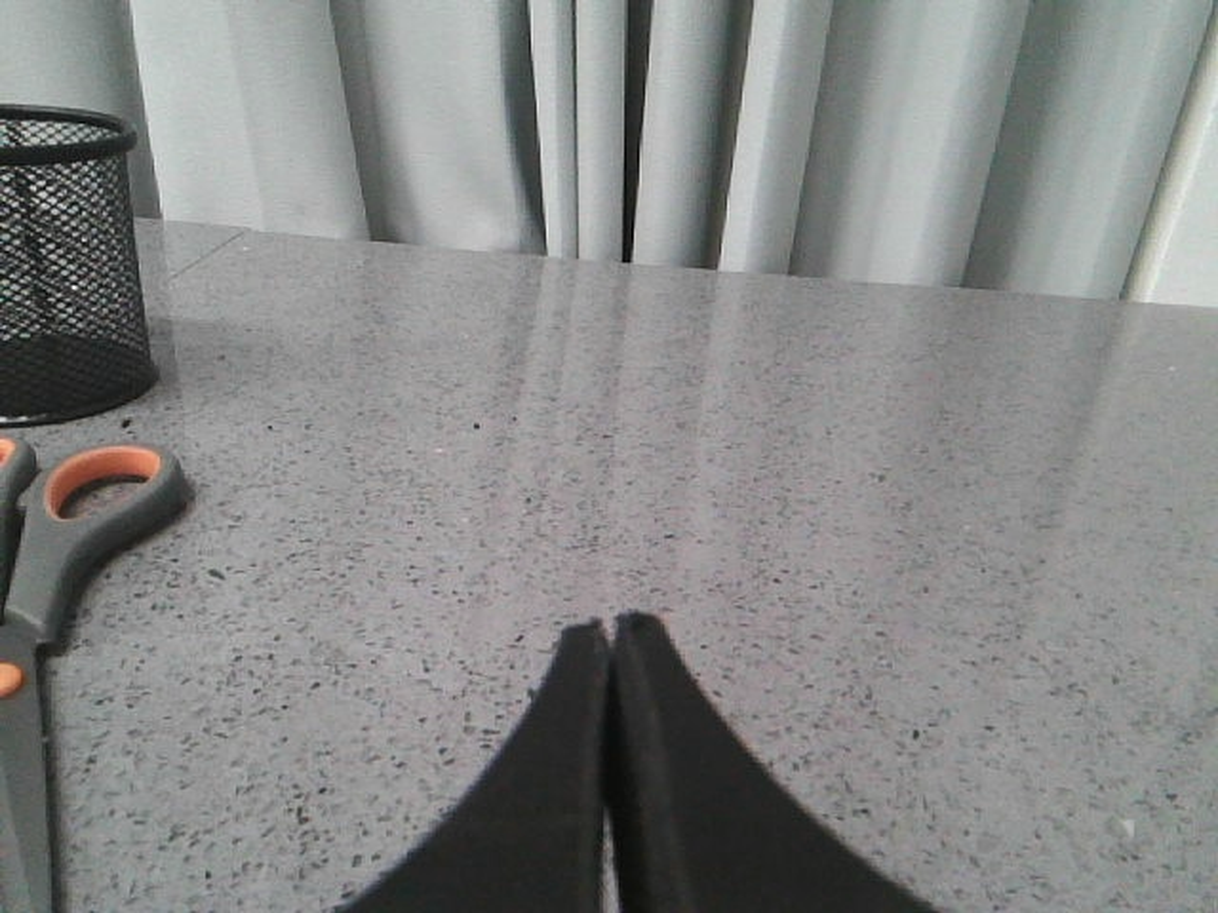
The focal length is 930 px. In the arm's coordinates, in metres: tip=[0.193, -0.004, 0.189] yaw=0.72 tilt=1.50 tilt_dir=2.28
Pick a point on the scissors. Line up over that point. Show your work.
Scissors: at (52, 550)
Spot straight below the gripper: below the image
Error right in the image ≈ -0.147 m
Error up in the image ≈ 0.125 m
Image right, in the arm's axes = (cos(yaw), sin(yaw)) = (cos(0.72), sin(0.72)) = (0.752, 0.659)
Image up, in the arm's axes = (-sin(yaw), cos(yaw)) = (-0.659, 0.752)
Move = error right · image right + error up · image up = -0.147 · (0.752, 0.659) + 0.125 · (-0.659, 0.752) = (-0.193, -0.003) m
Target = tip + move = (0.193, -0.004) + (-0.193, -0.003) = (0.000, -0.007) m
Distance to move = √((-0.193)² + (-0.003)²) = 0.193 m
Lined up before the move (within 0.02 m)? 0.193 ≥ 0.02, so no
